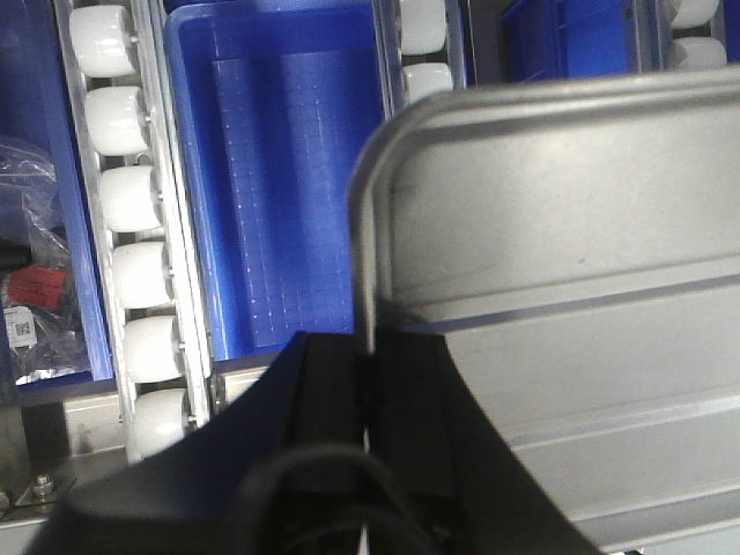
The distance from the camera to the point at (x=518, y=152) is 13.0 cm.
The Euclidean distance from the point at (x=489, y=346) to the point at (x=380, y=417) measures 6.3 cm.
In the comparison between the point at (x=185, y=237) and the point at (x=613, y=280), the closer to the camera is the point at (x=613, y=280).
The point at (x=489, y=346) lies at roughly 14.4 cm from the camera.
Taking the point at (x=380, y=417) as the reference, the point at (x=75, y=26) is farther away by 15.0 cm.
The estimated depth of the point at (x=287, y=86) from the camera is 77.5 cm.
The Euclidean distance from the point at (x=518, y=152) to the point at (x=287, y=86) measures 68.8 cm.
